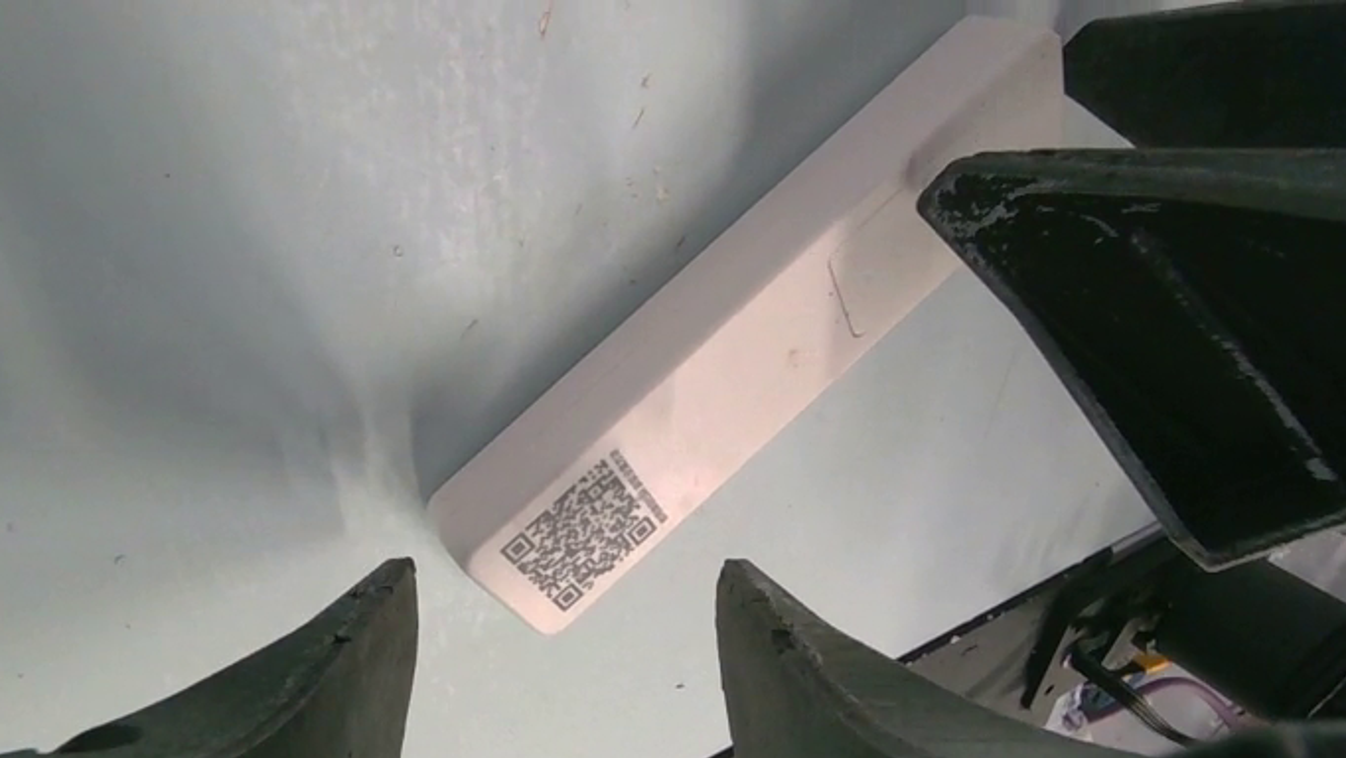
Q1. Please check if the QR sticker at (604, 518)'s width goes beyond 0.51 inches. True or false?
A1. True.

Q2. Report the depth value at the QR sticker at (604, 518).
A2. Approx. 6.4 inches.

